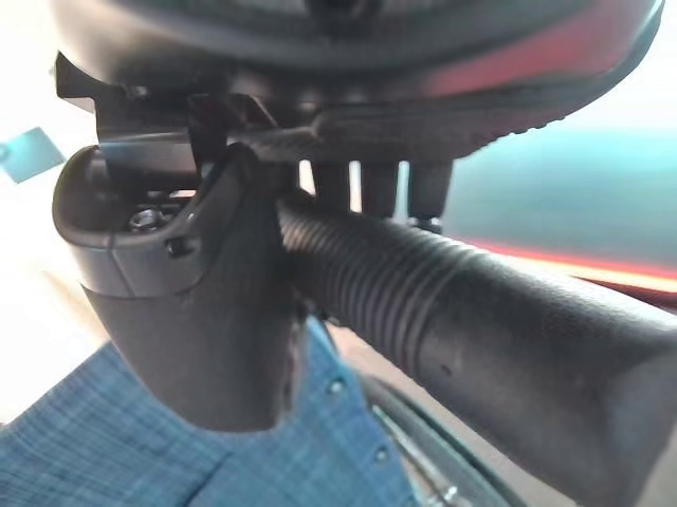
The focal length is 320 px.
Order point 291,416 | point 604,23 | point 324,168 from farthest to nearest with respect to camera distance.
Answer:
1. point 291,416
2. point 324,168
3. point 604,23

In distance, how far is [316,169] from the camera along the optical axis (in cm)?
10.3

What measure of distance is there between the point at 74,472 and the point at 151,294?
0.243ft

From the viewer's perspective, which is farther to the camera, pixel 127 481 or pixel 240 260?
pixel 127 481

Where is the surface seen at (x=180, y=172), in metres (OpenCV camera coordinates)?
(-0.030, -0.018, 0.062)

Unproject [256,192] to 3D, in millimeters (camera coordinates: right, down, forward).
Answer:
(-19, -17, 73)

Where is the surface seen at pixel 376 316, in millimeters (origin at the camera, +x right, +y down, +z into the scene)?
(9, 12, 75)

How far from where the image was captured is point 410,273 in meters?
0.073

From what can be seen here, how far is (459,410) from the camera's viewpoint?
6.7 cm

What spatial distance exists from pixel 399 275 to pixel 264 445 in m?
0.130

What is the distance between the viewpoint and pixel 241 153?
6.9cm

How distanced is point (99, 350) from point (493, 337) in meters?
0.103

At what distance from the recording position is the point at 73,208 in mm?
60

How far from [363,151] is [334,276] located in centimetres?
3.2

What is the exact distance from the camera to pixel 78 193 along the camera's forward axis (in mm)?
62

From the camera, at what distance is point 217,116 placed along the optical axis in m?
0.065

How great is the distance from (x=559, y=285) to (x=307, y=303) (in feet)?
0.210

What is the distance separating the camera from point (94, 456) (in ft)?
0.316

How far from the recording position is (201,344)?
0.243 feet

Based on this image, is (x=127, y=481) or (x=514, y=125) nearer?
(x=514, y=125)

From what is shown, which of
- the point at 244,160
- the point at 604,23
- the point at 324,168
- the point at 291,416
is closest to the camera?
the point at 604,23

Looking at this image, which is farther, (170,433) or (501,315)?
(170,433)
